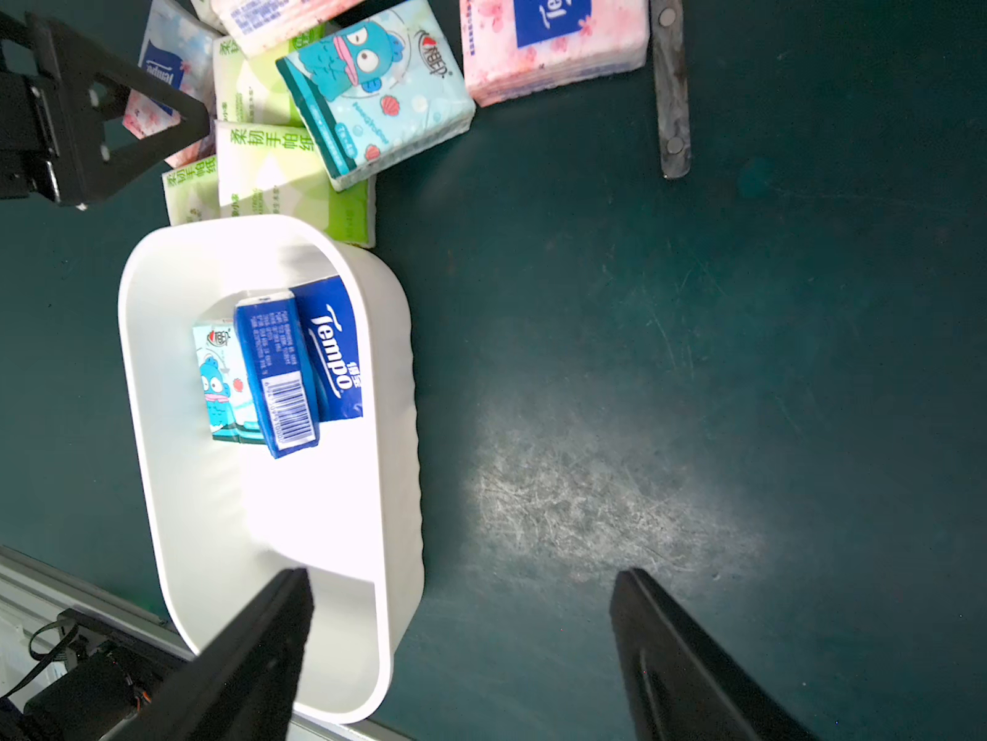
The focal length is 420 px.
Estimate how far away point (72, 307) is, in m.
0.361
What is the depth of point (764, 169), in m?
0.174
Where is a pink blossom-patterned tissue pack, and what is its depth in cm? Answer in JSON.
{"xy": [535, 44], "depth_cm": 16.8}
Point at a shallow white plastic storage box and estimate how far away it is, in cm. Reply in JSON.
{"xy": [248, 515], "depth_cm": 30.4}
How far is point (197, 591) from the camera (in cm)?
26.7
